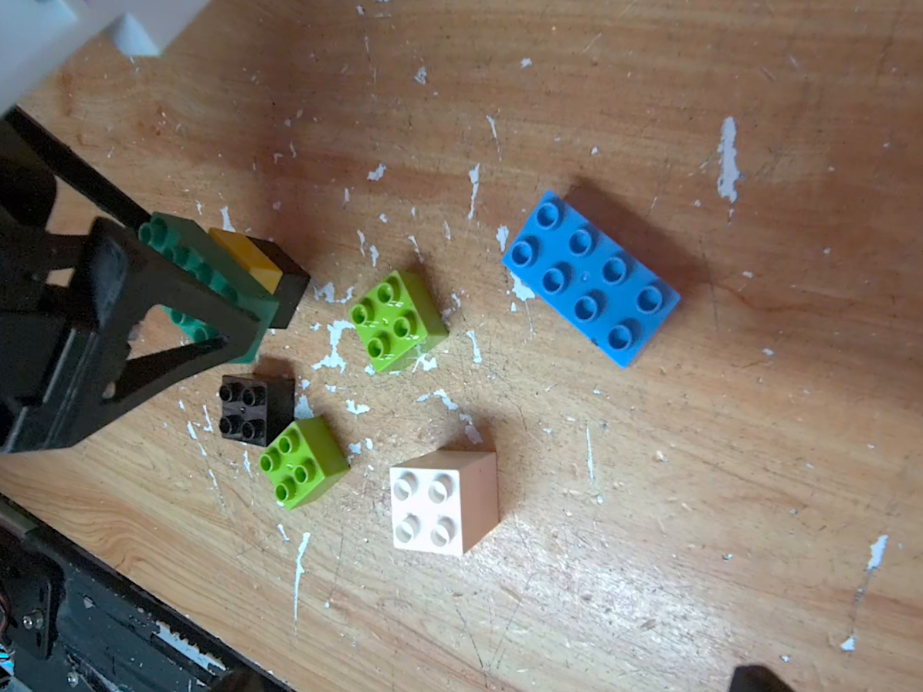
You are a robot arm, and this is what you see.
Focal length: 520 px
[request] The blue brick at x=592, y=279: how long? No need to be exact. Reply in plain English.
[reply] The longest visible dimension of the blue brick at x=592, y=279 is 6 cm.
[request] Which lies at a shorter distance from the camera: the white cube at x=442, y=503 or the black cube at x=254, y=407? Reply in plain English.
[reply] Out of the white cube at x=442, y=503 and the black cube at x=254, y=407, closest to the camera is the white cube.
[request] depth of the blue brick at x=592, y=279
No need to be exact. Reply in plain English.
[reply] The blue brick at x=592, y=279 is at a depth of 19 cm.
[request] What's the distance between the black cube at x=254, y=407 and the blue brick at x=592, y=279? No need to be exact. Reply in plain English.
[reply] Between the black cube at x=254, y=407 and the blue brick at x=592, y=279, the distance is 19 cm.
